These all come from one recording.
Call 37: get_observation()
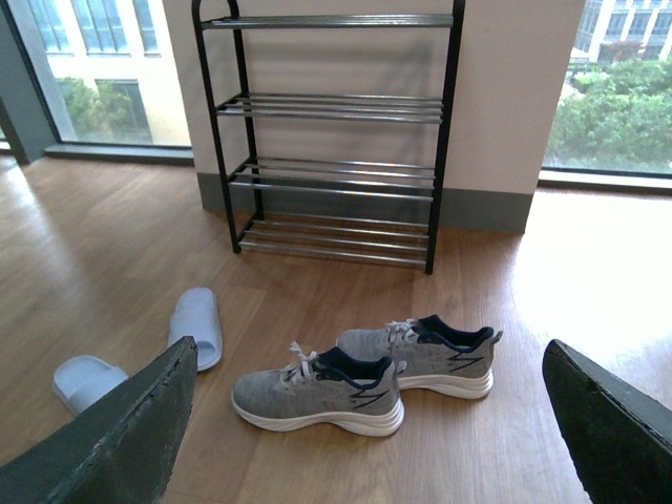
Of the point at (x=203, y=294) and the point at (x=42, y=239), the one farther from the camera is the point at (x=42, y=239).
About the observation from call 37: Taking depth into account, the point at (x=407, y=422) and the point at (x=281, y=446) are 200 millimetres apart.
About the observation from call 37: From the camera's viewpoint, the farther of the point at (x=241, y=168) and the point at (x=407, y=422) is the point at (x=241, y=168).
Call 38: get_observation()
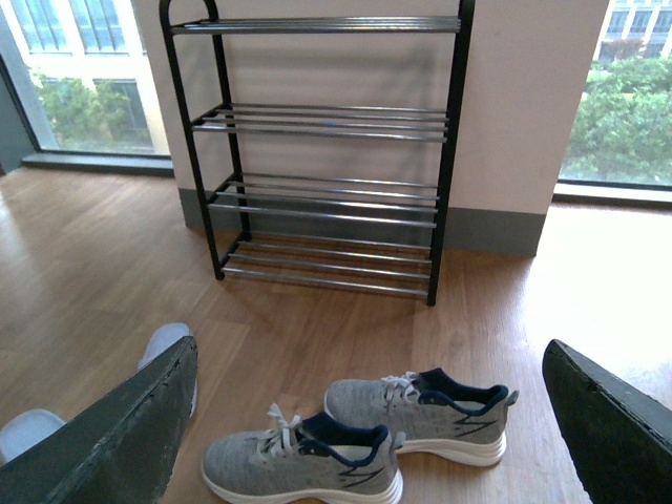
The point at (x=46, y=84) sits 1662 millimetres from the camera.
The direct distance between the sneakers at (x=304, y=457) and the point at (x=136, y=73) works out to 1585 millimetres.
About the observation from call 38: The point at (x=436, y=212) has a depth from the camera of 801 millimetres.
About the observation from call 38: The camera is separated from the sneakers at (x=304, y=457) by 521 millimetres.
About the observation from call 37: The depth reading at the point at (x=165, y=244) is 1117 millimetres.
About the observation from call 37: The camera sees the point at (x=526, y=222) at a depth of 1140 millimetres.
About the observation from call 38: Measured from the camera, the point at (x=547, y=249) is 1077 millimetres away.
